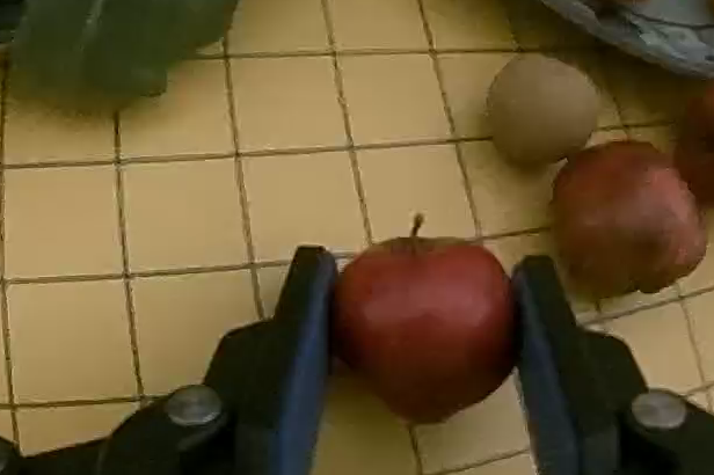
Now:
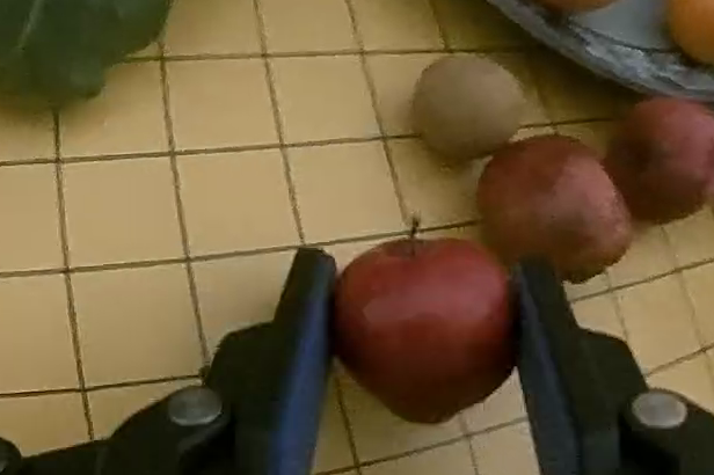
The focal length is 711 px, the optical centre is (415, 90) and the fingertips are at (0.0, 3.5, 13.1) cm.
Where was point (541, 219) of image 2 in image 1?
[619, 228]
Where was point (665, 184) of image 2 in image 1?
out of view
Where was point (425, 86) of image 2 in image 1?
[498, 87]
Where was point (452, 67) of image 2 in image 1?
[524, 68]
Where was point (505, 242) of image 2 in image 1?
[577, 249]
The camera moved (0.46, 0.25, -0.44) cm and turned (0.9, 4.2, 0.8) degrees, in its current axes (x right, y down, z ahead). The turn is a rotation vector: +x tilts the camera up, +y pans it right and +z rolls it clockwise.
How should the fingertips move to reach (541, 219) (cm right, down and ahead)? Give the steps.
Match in image 1: (619, 228)
Lens distortion: too large to triangulate
Depth by eye ≈ 13.4 cm
Right of the camera = (x − centre x) × depth ÷ focal length = (541 − 415) × 13.4 ÷ 711 = 2.4 cm
Down from the camera = (y − centre y) × depth ÷ focal length = (219 − 90) × 13.4 ÷ 711 = 2.4 cm
Offset = (right, down, depth) − fingertips = (2.4, 2.4, 13.4) − (0.0, 3.5, 13.1) = (2.4, -1.1, 0.3) cm
Would closing now pinch that exact spot? maybe
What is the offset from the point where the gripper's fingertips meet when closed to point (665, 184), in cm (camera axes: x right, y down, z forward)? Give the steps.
Match in image 1: out of view, so can't triangulate
Depth by eye ≈ 15.6 cm
Right of the camera ≈ 5.8 cm
Down from the camera ≈ 2.2 cm
Offset = (right, down, depth) − fingertips = (5.8, 2.2, 15.6) − (0.0, 3.5, 13.1) = (5.8, -1.3, 2.5) cm
Would closing now pinch that exact spot? no
